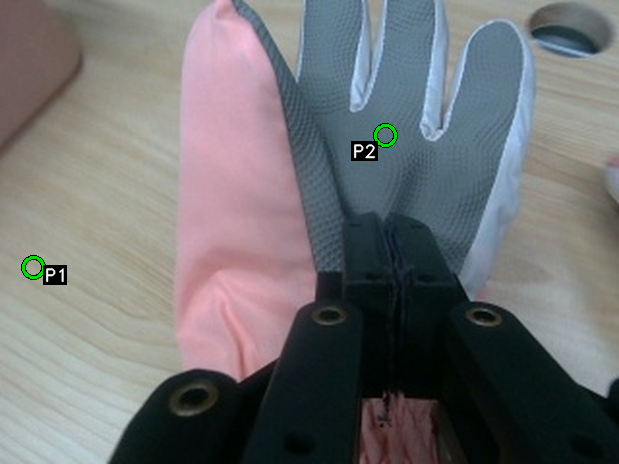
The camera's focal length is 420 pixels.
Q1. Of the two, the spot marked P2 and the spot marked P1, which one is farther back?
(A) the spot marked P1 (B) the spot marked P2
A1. A

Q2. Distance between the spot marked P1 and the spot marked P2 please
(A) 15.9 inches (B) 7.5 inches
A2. B

